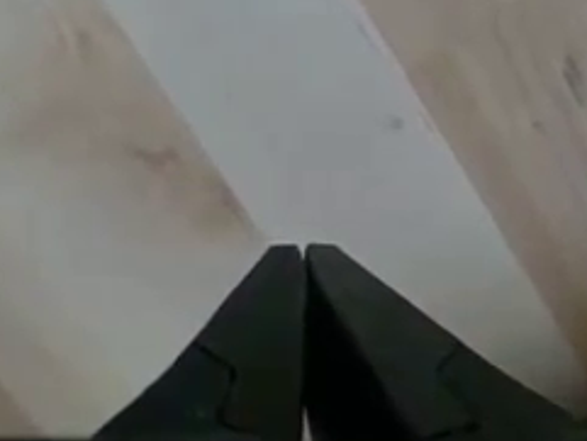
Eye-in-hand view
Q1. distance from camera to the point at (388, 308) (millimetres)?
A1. 87 millimetres

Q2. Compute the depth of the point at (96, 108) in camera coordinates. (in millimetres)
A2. 162 millimetres

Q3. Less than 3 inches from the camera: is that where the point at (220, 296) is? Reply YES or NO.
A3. NO

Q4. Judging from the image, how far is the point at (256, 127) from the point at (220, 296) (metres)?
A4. 0.038 metres

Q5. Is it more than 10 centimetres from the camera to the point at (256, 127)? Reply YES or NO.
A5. YES

